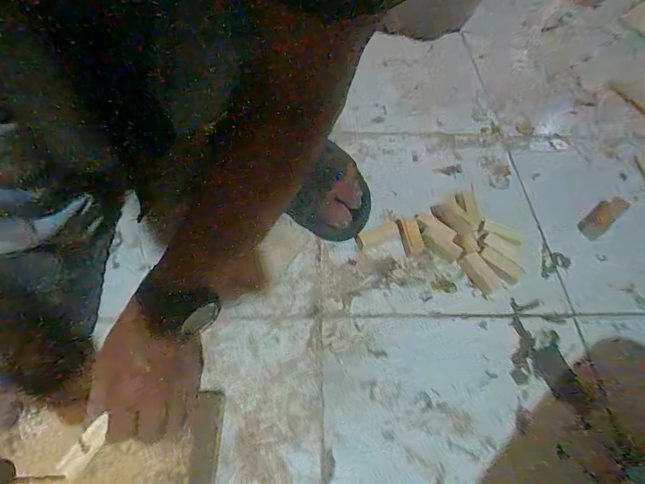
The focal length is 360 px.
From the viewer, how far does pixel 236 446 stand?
338mm

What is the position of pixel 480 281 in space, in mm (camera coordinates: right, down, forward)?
(189, 48, 428)

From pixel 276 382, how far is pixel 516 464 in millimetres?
242

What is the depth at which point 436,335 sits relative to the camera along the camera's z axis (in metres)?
0.400

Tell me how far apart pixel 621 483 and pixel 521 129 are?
470 millimetres

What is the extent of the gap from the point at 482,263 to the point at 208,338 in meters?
0.330

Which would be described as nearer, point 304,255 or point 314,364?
point 314,364

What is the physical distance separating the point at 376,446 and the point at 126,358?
0.826 ft

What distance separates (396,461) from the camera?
0.336 m

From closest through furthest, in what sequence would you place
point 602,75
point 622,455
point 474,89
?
point 622,455
point 602,75
point 474,89

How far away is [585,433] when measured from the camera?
0.339 metres

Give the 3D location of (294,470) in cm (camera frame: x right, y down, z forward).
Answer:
(-2.6, 21.2, 33.1)

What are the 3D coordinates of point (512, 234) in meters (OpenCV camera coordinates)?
(0.243, -0.009, 0.457)

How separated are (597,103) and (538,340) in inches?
13.84

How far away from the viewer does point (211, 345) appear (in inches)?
15.08

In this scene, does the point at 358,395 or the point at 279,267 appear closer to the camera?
the point at 358,395

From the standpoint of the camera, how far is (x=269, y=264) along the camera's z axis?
437 millimetres

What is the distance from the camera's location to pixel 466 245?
1.451ft

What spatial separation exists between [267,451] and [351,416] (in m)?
0.087

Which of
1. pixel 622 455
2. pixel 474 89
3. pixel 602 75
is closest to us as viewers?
pixel 622 455

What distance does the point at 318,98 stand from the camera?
0.263m

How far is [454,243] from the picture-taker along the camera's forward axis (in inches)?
17.42

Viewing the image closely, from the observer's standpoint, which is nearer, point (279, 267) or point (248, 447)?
point (248, 447)
